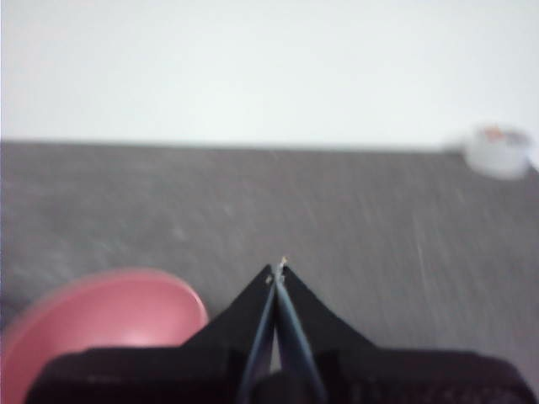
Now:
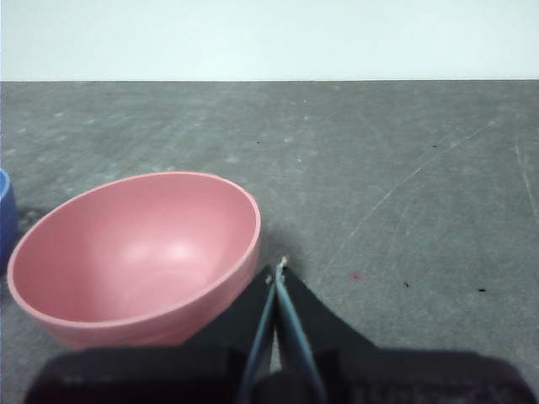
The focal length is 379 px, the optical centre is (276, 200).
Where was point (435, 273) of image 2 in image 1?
hidden
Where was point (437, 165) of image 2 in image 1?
[353, 236]
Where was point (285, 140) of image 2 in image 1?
[228, 213]
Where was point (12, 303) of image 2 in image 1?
out of view
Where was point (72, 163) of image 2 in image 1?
[26, 242]
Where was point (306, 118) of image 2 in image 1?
[246, 188]
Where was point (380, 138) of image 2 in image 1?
[308, 209]
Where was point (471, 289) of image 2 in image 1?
hidden
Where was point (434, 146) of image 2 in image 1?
[352, 217]
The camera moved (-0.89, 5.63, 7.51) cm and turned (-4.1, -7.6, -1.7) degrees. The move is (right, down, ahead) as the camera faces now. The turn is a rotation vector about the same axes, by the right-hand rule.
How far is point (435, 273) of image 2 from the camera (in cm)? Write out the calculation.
Match in image 1: hidden, so can't triangulate
Depth ≈ 29.3 cm
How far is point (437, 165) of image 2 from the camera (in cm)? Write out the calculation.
Match in image 1: (353, 236)
Lens distortion: small
Without the rotation = (353, 236) rotated by (4.1, 7.6, 1.7) degrees = (406, 213)
Shift in y = 213 − 165 = 48 px
Pixels from centre = 213 − 200 = 13 px
Depth = (focal length × move down − pixels from centre × move ahead) / shift = (379 × 5.63 − 13 × 7.51) / 48 = (2133.77 − 97.63) / 48 = 2036.14 / 48 = 42.4 cm
